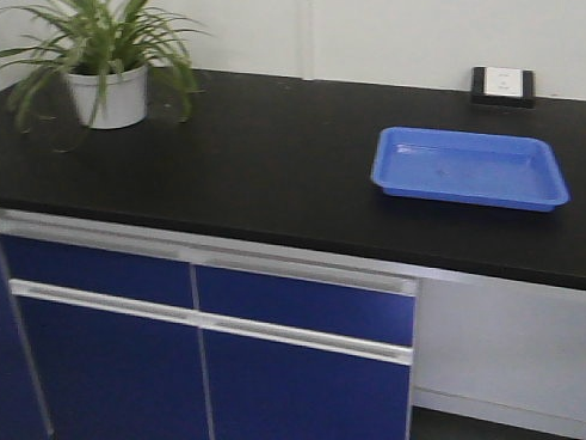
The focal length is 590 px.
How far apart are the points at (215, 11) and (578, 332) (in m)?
1.19
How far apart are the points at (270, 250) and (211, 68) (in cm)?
82.8
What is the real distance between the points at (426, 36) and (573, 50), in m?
0.36
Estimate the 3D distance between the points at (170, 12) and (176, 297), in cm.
84.7
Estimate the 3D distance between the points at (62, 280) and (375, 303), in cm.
58.9
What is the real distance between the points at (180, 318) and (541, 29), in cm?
105.7
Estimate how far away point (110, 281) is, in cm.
107.5
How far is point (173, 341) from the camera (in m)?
1.10
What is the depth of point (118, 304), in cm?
109.4
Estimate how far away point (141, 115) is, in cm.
136.3
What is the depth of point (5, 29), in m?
1.53
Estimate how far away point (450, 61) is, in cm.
148.9
